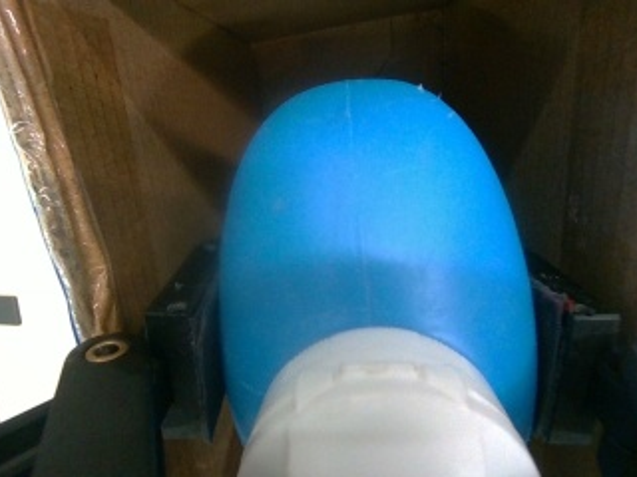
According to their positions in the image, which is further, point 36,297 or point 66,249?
point 36,297

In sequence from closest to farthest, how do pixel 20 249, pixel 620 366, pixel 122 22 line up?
pixel 620 366, pixel 122 22, pixel 20 249

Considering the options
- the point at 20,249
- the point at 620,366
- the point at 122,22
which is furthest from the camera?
the point at 20,249

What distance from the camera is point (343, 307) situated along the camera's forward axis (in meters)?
0.068

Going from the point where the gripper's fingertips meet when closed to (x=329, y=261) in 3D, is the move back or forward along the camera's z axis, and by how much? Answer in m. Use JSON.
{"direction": "back", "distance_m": 0.045}

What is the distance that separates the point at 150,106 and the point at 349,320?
2.86 inches

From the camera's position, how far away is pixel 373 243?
68 mm

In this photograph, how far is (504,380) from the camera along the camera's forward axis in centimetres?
7.0

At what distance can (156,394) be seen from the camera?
0.204 ft

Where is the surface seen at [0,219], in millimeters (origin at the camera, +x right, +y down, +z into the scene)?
(-200, -12, 269)

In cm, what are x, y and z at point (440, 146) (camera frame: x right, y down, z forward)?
(2.1, -1.6, 7.4)

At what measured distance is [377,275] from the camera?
0.068 metres

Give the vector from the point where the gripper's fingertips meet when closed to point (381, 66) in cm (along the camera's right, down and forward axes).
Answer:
(2.1, -9.0, 9.4)

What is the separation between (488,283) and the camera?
0.071 meters

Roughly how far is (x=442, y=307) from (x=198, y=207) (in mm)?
67

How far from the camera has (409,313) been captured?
6.7cm

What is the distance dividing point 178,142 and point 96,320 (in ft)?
0.151

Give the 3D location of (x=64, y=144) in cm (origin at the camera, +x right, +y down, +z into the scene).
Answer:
(-4.2, -1.6, 7.0)

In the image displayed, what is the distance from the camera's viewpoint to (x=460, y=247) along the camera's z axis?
0.070 m

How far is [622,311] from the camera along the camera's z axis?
6.9cm

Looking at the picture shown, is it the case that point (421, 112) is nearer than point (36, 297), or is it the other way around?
point (421, 112)

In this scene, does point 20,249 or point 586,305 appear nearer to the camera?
point 586,305

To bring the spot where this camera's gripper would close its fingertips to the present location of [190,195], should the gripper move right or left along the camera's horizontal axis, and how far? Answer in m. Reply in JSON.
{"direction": "left", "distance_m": 0.040}

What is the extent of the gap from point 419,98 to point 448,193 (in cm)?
2.0

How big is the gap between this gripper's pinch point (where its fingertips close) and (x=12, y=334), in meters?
0.293

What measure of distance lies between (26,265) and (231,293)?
0.878 ft

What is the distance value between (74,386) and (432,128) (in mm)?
69
